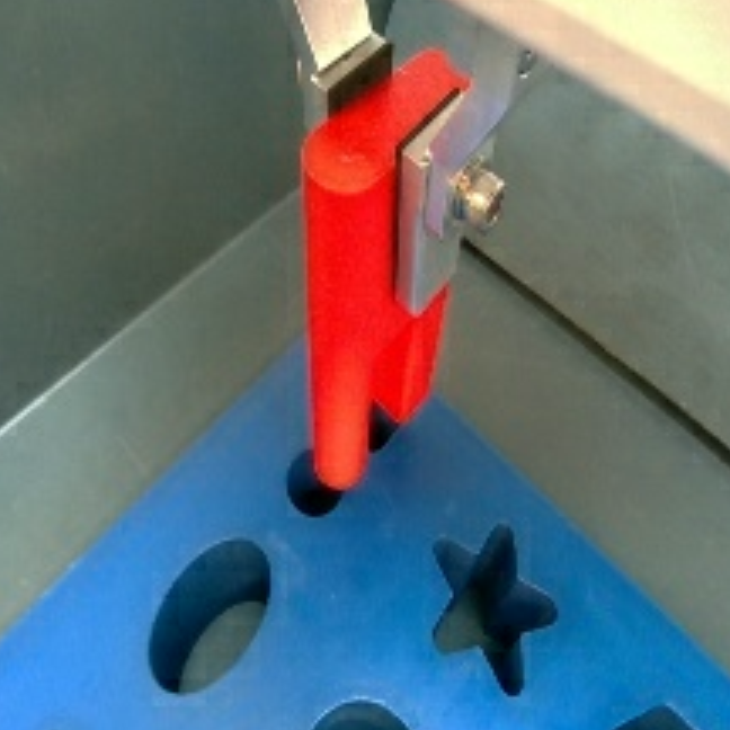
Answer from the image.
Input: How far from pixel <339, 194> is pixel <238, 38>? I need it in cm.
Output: approximately 21.8 centimeters
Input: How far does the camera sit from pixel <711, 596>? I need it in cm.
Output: approximately 24.9 centimeters
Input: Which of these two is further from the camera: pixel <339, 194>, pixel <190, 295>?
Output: pixel <190, 295>
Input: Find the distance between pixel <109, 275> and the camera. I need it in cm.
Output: approximately 28.2 centimeters
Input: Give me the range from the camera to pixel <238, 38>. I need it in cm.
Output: approximately 29.3 centimeters
